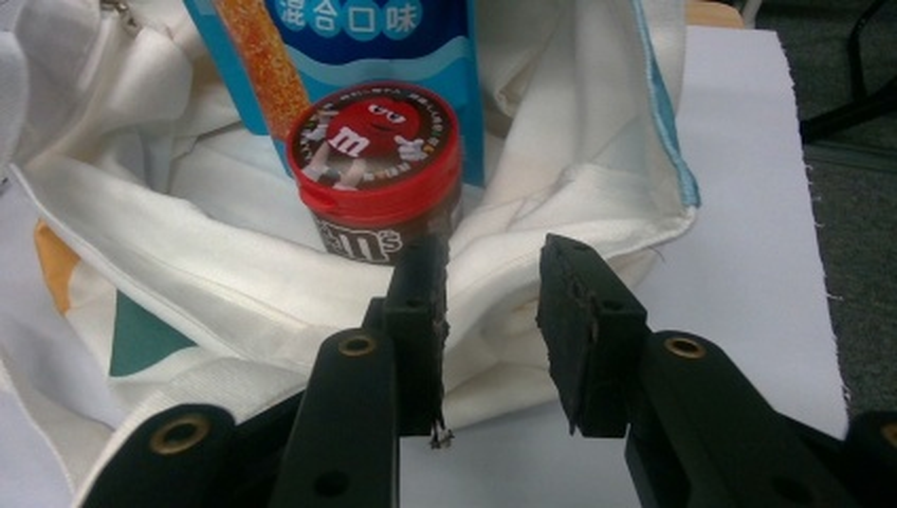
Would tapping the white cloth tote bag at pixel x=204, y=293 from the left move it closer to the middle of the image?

Yes.

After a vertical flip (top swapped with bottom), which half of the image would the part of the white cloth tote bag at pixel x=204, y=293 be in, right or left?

Left.

